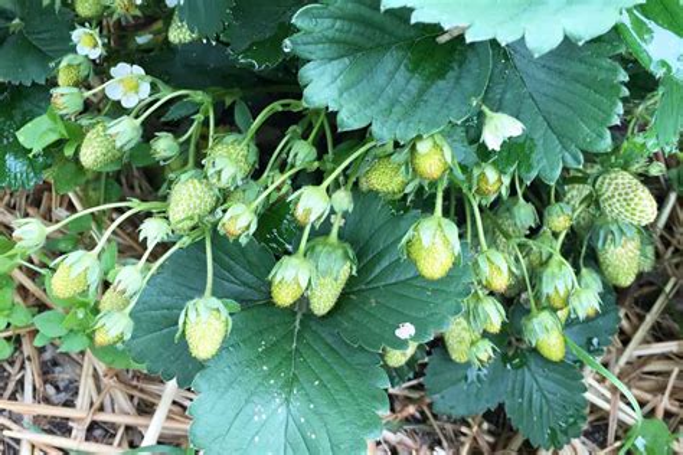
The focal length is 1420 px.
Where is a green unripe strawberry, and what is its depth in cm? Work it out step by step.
Position in the image: (329, 272)
Edge pixels: (320, 314), (335, 235)
Size in pixels = sqrt((335 - 320)^2 + (314 - 235)^2) = 80 px
Actual size: about 3.1 cm
Distance = focal length * actual size / size in pixels = 1420 * 3.1 / 80 = 55.0 cm
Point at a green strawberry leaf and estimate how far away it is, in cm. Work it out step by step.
Position in the image: (391, 282)
Edge pixels: (358, 195), (414, 340)
Size in pixels = sqrt((414 - 358)^2 + (340 - 195)^2) = 155 px
Actual size: about 6.1 cm
Distance = focal length * actual size / size in pixels = 1420 * 6.1 / 155 = 55.9 cm
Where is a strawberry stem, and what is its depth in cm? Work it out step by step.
Position in the image: (526, 280)
Edge pixels: (515, 244), (535, 313)
Size in pixels = sqrt((535 - 515)^2 + (313 - 244)^2) = 72 px
Actual size: about 2.9 cm
Distance = focal length * actual size / size in pixels = 1420 * 2.9 / 72 = 57.2 cm
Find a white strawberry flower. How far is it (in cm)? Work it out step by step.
Position in the image: (128, 85)
Edge pixels: (117, 65), (137, 102)
Size in pixels = sqrt((137 - 117)^2 + (102 - 65)^2) = 42 px
Actual size: about 1.7 cm
Distance = focal length * actual size / size in pixels = 1420 * 1.7 / 42 = 57.5 cm
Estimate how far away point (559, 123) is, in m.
0.53
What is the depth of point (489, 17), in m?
0.47
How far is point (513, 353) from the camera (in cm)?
64.2
